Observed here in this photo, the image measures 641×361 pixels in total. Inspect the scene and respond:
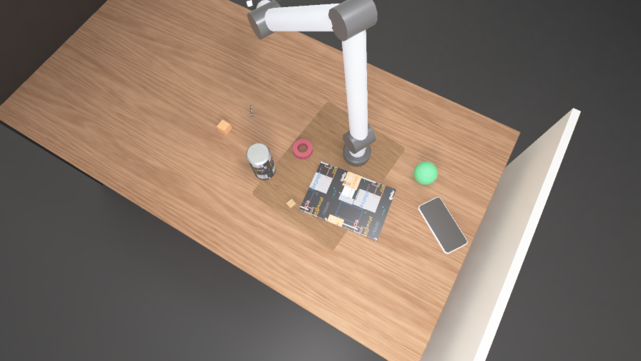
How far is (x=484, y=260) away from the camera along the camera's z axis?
3.396 ft

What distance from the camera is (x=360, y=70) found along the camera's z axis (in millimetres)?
778

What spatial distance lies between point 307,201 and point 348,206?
0.119m

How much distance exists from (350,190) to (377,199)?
0.269ft

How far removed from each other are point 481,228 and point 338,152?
1.825ft

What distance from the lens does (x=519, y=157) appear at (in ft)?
4.068

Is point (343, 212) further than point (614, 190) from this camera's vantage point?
No

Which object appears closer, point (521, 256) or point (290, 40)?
point (521, 256)

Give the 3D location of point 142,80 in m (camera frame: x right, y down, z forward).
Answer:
(-0.597, -0.334, 1.236)

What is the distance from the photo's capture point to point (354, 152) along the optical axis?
1.014 meters

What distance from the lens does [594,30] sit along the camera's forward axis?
81.79 inches

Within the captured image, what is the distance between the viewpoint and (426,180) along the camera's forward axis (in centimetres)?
103.9

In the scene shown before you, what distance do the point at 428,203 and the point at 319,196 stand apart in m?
0.312

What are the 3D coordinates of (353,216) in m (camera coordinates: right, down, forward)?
(0.092, 0.102, 1.041)

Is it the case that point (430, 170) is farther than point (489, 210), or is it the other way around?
point (489, 210)

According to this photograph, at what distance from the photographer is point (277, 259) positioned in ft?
3.332

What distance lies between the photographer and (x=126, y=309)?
1.591 meters

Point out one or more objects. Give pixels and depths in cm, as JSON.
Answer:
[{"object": "block", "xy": [224, 127], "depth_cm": 113.3}, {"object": "phone", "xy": [442, 225], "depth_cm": 103.3}, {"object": "ball", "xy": [426, 172], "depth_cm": 103.0}, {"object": "book", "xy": [348, 200], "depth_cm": 105.8}]
